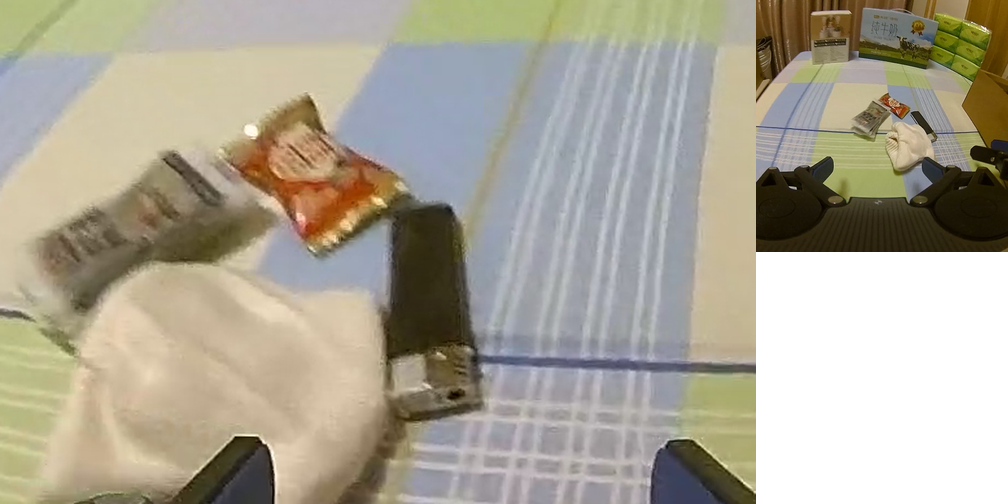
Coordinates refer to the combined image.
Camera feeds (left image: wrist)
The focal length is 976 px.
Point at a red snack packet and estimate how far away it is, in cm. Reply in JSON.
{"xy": [313, 169], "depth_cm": 35.4}
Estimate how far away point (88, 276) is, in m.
0.316
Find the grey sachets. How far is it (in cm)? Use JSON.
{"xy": [130, 239], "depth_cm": 32.5}
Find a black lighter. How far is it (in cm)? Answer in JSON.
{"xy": [431, 314], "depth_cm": 30.0}
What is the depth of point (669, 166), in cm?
35.0
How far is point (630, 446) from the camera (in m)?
0.263
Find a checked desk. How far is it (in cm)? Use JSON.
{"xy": [591, 56], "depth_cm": 41.3}
